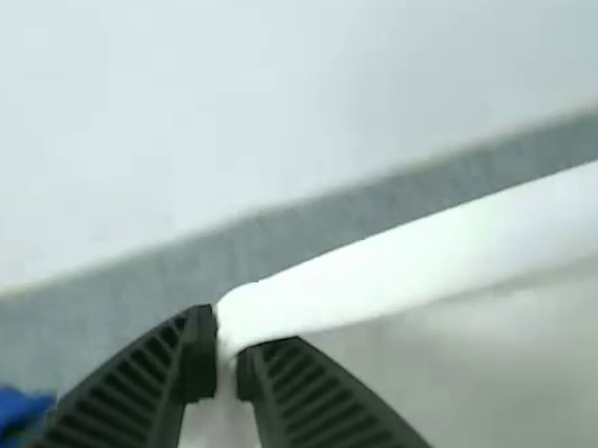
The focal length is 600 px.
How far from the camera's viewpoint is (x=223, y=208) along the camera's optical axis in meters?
0.52

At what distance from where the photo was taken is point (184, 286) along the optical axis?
490 mm

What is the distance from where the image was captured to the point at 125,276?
50.6 centimetres

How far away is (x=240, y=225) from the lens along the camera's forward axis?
1.695 ft

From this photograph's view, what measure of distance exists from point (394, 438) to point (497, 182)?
42.2cm

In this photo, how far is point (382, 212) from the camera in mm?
490

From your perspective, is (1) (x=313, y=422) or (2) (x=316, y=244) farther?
(2) (x=316, y=244)

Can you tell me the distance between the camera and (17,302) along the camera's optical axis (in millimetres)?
507

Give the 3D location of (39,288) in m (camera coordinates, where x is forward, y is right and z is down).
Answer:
(0.511, -0.226, 0.056)

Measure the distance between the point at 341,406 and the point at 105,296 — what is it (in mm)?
436

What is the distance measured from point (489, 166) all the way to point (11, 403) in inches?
15.77

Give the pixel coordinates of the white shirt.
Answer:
(458, 298)

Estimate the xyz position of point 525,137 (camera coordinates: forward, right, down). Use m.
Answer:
(0.489, 0.176, -0.068)

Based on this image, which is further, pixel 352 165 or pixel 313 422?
pixel 352 165

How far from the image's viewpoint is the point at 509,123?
1.582 ft

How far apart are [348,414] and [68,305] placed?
1.483 feet

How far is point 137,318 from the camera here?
1.578ft
